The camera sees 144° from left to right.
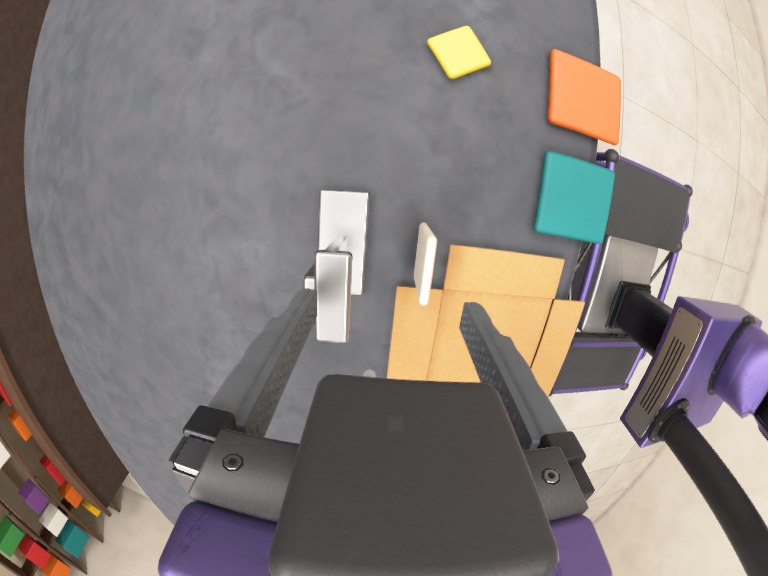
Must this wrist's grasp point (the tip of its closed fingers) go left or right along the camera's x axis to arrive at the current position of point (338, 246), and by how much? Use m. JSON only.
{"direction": "left", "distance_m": 0.042}

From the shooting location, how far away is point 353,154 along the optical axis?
277mm

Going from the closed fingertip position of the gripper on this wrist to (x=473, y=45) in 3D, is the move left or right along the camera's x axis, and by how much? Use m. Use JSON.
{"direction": "right", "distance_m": 0.084}

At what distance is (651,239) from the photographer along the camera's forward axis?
1.695ft

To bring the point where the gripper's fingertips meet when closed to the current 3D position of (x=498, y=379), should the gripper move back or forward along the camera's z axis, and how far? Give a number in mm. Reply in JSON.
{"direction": "back", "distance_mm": 62}

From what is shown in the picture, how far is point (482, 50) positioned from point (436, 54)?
47 mm

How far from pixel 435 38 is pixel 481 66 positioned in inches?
2.07

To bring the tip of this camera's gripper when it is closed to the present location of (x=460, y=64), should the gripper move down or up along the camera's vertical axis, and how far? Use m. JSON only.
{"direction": "up", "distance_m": 0.226}

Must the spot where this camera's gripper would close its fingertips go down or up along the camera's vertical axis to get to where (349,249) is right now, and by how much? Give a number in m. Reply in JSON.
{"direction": "up", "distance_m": 0.051}

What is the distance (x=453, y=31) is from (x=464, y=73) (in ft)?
0.157

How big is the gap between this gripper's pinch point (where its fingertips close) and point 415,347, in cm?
19.2

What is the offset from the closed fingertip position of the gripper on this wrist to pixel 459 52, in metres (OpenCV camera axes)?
(0.069, -0.238, 0.058)

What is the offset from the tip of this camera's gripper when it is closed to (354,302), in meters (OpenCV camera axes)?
(-0.036, 0.004, 0.168)

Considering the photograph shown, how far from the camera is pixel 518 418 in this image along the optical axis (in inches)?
3.33

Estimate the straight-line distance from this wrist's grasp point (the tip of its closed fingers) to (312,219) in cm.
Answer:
17.5

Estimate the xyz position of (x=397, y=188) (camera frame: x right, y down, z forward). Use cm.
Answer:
(1.3, -9.8, 28.9)

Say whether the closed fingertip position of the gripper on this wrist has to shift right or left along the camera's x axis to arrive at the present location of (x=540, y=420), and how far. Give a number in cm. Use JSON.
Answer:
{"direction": "right", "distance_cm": 4.5}

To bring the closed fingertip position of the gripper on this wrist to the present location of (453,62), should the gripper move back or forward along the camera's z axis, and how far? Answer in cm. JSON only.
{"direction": "forward", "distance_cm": 6.2}

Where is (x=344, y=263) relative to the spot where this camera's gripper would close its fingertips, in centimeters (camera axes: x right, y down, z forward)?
(-2.6, -2.6, 0.2)

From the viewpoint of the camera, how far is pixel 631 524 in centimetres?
168.8
